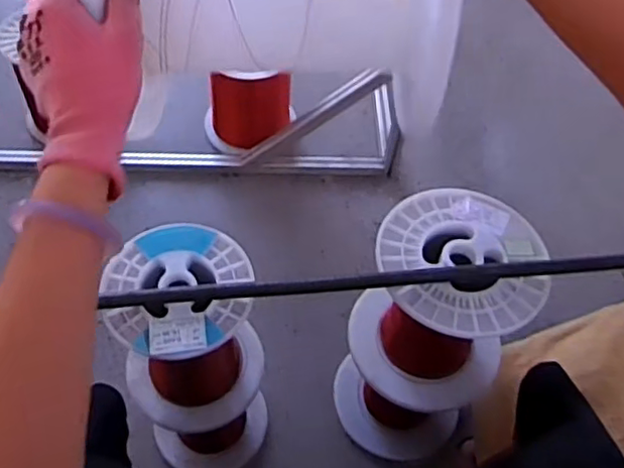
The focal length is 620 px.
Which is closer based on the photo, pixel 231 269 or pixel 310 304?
pixel 231 269

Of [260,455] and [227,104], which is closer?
[260,455]

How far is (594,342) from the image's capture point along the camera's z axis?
33.17 inches

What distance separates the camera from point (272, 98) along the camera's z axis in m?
1.328

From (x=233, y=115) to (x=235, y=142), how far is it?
63 mm

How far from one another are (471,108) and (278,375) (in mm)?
806

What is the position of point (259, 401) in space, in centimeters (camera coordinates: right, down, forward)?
(-8.9, 28.6, 105.1)

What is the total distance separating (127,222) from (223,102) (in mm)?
328

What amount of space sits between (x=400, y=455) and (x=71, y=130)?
83.4 centimetres

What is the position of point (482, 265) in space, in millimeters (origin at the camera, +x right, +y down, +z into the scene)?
(194, 36, 718)

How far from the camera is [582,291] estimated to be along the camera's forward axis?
1.236 meters

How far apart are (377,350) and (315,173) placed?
55.5cm

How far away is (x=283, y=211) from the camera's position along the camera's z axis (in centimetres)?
129.8

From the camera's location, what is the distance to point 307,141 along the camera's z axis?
1328 millimetres

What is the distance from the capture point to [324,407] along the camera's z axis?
1.060 metres

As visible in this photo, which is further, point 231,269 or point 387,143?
point 387,143

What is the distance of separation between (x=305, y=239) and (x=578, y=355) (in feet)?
1.893

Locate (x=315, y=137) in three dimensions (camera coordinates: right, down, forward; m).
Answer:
(0.006, -0.208, 1.338)

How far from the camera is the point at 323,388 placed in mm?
1072

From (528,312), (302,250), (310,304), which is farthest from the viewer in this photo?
(302,250)

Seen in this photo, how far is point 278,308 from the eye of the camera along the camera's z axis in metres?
1.103

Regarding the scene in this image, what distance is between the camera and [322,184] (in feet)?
4.420

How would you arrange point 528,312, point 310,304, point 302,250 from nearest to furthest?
point 528,312 < point 310,304 < point 302,250
